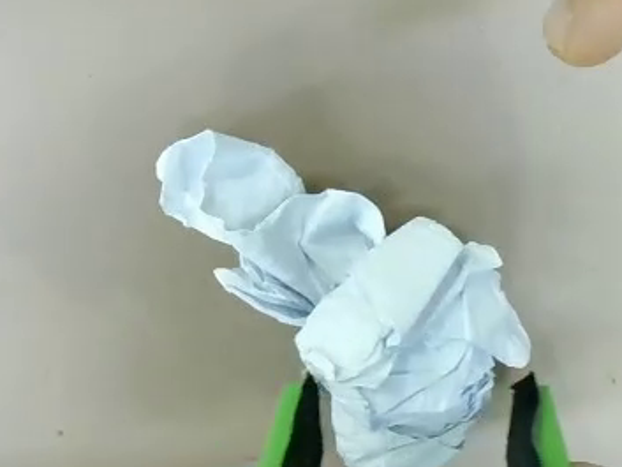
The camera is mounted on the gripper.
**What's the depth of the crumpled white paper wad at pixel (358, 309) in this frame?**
around 0.115 meters

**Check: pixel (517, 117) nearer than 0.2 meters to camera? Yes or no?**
yes

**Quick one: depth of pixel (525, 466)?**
around 0.117 meters

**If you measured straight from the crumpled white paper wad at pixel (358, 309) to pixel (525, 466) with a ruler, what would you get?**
around 0.047 meters

